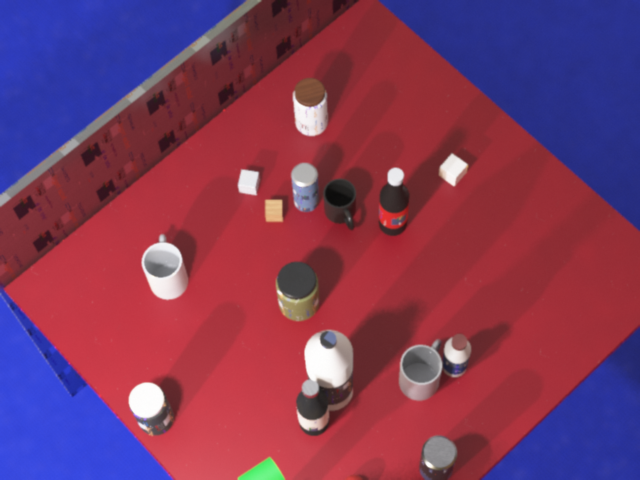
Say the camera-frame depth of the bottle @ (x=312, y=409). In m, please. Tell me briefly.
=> Estimated at 2.49 m.
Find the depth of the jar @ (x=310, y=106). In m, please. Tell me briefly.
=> 2.77 m from the camera.
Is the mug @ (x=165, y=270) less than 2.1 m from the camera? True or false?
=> false
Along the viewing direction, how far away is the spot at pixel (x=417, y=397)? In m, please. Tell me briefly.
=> 2.64 m from the camera.
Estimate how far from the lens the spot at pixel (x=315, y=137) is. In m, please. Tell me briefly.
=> About 2.89 m.
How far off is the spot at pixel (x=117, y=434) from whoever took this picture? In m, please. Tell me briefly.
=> It's roughly 3.44 m from the lens.
